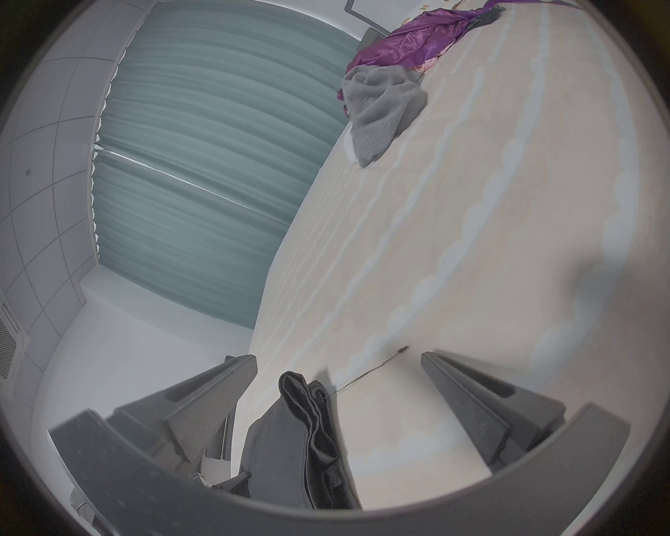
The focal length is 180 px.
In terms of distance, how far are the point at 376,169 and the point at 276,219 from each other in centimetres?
145.6

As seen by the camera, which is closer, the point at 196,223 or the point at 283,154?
the point at 283,154

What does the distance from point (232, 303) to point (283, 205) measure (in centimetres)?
141.3

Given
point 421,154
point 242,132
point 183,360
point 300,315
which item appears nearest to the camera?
point 421,154

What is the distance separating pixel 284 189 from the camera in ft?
4.667

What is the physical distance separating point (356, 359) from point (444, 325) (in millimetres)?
82

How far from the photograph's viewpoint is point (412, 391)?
0.290ft

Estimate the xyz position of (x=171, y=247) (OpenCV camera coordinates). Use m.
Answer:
(-1.726, -0.221, 1.507)

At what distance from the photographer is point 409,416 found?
0.269ft

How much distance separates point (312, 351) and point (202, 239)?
187.9 centimetres

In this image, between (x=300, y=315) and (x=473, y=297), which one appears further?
(x=300, y=315)

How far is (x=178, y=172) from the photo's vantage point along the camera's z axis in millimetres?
1141

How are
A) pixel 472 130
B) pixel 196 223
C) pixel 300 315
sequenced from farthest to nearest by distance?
pixel 196 223
pixel 300 315
pixel 472 130

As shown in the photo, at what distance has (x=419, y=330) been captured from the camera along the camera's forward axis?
0.104 m

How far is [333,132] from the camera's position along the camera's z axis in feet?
4.000

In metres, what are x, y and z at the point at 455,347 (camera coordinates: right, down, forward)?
(0.063, 0.041, 0.079)

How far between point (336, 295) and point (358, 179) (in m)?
0.216

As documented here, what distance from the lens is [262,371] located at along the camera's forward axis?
414mm

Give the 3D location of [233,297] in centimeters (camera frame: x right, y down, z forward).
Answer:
(-122.5, 34.7, 200.7)

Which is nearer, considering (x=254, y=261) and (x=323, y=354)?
(x=323, y=354)

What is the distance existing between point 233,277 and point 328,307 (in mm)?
1976

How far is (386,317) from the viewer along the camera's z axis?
0.134 metres

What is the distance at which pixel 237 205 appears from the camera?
56.15 inches
